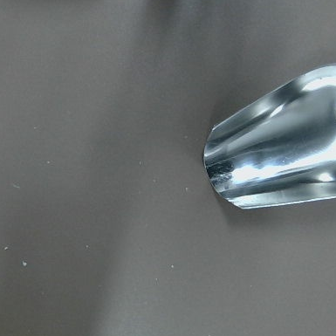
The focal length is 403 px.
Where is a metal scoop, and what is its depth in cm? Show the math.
Location: (307, 138)
Opposite edges: (305, 73), (326, 199)
Apparent size = √((326 − 305)² + (199 − 73)²) = 128 px
Real size ≈ 9.7 cm
Distance from the camera = focal length × real size ÷ apparent size = 403 × 9.7 ÷ 128 = 30.5 cm
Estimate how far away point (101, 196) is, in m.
0.331
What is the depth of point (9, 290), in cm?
32.2
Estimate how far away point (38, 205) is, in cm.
32.9
